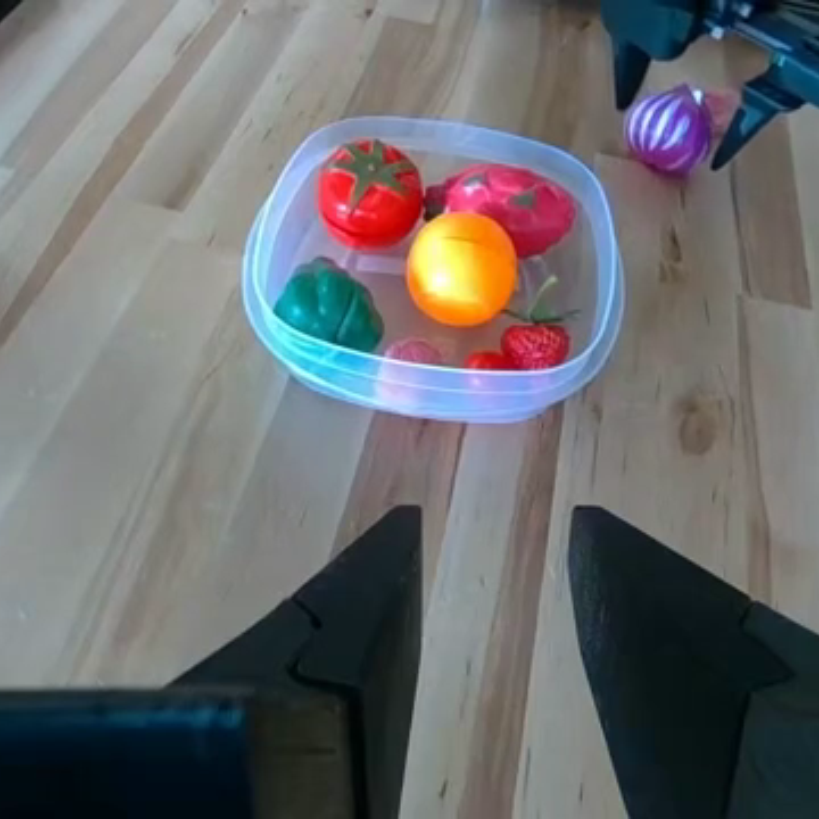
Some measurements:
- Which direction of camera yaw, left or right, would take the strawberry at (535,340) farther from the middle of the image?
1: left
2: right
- 1: left
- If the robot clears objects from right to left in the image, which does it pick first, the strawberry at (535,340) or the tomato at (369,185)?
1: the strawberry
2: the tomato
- 1: the strawberry
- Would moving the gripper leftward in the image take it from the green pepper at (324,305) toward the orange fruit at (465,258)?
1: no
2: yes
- 1: no
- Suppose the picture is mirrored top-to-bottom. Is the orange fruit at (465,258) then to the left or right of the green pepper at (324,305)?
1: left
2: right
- 2: right
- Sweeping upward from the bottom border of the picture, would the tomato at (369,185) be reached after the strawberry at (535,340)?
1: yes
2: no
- 1: yes
